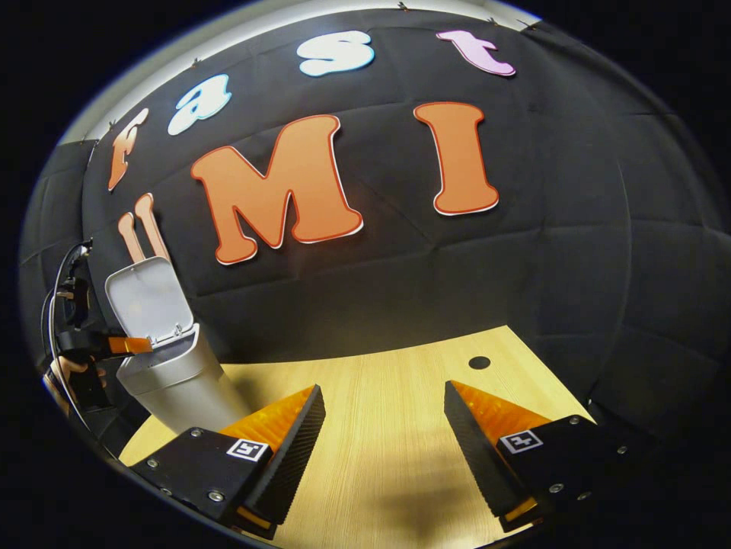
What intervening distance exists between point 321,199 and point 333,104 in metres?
0.288

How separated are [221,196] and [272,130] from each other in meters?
0.219

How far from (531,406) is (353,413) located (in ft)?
1.271

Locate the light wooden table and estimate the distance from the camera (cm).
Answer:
(381, 396), 50.6 cm

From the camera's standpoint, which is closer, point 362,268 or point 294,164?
point 294,164

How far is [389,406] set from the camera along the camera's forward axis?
0.470 meters

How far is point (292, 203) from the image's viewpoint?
52.4 centimetres

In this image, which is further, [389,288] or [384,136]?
[389,288]

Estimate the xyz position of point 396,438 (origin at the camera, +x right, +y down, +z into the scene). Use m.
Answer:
(0.056, 0.355, 0.369)

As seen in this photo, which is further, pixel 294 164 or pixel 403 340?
pixel 403 340

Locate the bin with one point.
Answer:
[178, 381]

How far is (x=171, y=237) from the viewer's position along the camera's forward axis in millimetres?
525

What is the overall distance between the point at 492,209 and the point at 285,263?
0.558 meters

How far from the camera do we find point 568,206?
1.776 ft

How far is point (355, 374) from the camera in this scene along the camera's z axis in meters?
0.616

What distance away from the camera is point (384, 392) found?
0.521 metres

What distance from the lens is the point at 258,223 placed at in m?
0.528

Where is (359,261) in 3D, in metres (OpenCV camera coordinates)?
(-0.014, -0.035, 0.592)

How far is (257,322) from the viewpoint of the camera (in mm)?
636
